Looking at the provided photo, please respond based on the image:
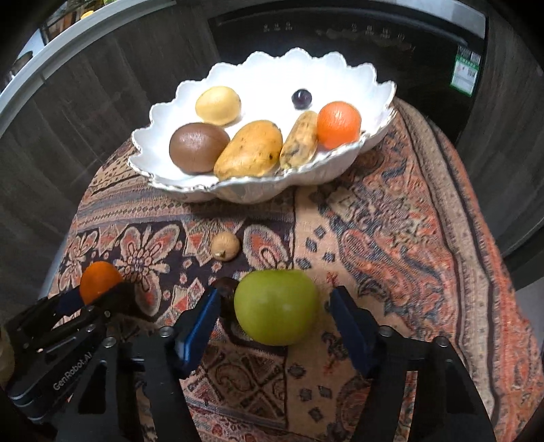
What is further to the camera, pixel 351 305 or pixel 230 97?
pixel 230 97

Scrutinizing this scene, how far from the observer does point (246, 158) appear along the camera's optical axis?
0.16m

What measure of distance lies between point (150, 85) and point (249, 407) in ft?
1.97

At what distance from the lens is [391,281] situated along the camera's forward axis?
127 millimetres

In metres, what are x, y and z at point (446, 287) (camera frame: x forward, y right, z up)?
(0.112, 0.128, -0.040)

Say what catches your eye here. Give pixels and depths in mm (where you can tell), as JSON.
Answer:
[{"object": "green apple", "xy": [277, 307], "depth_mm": 99}, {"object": "dark appliance", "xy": [340, 37]}, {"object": "mandarin", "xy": [339, 124], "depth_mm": 150}, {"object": "grape", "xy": [301, 98], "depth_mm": 220}, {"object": "kiwi", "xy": [199, 147], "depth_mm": 172}, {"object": "small tan longan", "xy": [224, 246], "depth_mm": 149}]

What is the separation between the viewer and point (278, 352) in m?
0.12

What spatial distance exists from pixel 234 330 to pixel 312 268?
2.81 inches

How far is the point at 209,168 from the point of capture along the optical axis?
0.617 ft

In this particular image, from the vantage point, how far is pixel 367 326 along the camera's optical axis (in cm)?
7.6

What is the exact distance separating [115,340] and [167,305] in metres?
0.09

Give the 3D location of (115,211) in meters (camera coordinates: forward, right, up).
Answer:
(0.223, -0.216, 0.031)

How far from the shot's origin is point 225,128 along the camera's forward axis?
0.24 metres

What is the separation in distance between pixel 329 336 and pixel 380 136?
0.15m

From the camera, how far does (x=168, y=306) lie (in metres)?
0.15

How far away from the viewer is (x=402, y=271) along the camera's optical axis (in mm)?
128

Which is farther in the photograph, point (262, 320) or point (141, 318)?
point (141, 318)

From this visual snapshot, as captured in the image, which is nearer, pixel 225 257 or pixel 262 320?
pixel 262 320
